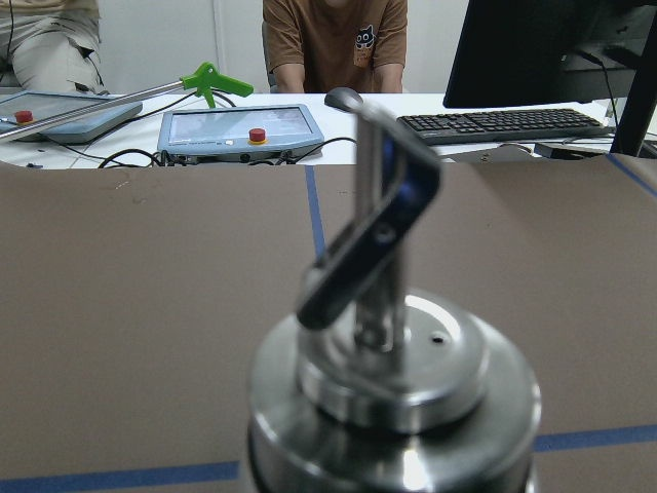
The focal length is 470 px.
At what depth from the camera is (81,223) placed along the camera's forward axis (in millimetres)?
462

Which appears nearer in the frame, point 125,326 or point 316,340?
point 316,340

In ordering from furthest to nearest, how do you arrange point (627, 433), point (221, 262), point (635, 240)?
point (635, 240), point (221, 262), point (627, 433)

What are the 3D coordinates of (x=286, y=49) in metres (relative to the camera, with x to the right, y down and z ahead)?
(-0.122, -0.554, 1.348)

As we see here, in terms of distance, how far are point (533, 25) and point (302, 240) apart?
46.8cm

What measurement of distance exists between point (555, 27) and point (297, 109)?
1.728 feet

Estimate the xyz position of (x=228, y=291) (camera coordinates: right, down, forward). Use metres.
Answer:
(-0.081, 0.037, 0.381)

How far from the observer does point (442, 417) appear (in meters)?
0.15

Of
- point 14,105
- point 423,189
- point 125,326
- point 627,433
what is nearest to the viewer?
point 423,189

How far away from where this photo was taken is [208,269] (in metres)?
0.41

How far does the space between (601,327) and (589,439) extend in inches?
4.38

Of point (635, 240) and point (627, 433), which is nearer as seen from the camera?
point (627, 433)

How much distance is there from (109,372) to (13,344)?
0.255ft

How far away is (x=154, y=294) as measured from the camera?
0.38 meters

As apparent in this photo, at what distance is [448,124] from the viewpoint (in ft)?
3.27

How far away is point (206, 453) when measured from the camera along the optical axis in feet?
0.86

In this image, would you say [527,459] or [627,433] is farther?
[627,433]

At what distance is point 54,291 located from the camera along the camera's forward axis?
0.37 m

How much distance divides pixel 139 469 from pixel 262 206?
29.8 cm

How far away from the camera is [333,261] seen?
0.494ft

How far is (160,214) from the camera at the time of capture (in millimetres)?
482

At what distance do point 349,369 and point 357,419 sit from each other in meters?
0.02

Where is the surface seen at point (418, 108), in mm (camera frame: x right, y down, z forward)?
(213, -328, 1141)
